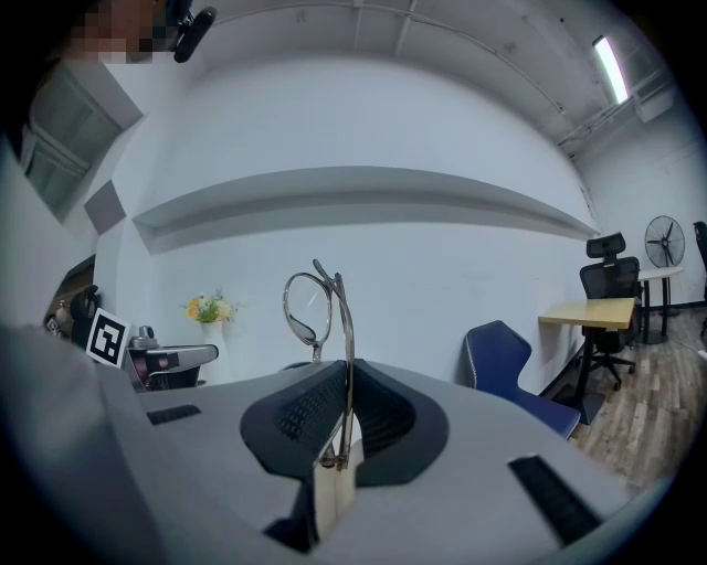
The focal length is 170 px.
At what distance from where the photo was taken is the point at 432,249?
0.717 metres

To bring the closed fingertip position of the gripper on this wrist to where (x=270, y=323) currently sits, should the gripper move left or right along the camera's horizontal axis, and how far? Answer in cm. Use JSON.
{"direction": "left", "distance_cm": 31.4}

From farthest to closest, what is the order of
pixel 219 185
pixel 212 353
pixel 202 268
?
pixel 202 268, pixel 219 185, pixel 212 353

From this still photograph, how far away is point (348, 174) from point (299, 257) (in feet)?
1.234

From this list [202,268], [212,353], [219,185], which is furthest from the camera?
[202,268]

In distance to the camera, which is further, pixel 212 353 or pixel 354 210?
pixel 354 210

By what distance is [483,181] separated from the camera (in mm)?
614

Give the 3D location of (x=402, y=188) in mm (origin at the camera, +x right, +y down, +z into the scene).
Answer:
(226, -426, 693)

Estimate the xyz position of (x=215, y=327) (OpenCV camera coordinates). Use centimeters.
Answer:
(-46.7, 15.8, 46.2)

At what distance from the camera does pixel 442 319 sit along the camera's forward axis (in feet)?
2.240

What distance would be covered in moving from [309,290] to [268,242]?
0.265 meters

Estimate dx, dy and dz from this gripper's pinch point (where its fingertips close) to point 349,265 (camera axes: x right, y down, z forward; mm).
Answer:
(-8, -114, 554)

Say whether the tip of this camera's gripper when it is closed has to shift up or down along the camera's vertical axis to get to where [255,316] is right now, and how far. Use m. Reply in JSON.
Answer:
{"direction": "down", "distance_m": 0.085}

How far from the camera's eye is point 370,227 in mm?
691

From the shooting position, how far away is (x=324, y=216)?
672 millimetres

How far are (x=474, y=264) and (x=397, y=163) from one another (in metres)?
0.609

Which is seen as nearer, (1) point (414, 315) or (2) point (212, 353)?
(2) point (212, 353)

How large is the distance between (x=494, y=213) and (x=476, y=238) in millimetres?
293

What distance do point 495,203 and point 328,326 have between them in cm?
121.2

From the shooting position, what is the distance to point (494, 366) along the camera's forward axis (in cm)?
57.8

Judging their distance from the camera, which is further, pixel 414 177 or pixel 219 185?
pixel 414 177

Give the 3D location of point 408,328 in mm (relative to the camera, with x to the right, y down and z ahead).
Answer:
(227, 197, 659)

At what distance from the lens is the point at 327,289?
2.086ft

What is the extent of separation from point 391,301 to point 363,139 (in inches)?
26.54

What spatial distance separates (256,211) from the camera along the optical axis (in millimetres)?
641

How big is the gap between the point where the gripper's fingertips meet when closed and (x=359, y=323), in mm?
544

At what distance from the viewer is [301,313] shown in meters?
0.615
